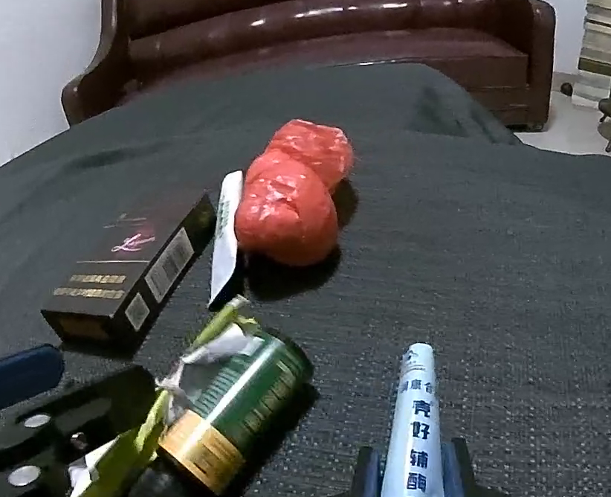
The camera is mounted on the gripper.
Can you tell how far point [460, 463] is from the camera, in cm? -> 9.4 centimeters.
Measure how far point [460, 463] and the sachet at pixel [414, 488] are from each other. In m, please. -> 0.013 meters.
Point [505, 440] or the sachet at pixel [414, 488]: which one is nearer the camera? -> The sachet at pixel [414, 488].
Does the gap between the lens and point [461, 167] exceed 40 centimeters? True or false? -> False.
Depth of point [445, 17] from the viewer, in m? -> 1.731 meters.
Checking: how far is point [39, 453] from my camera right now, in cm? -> 8.4 centimeters.
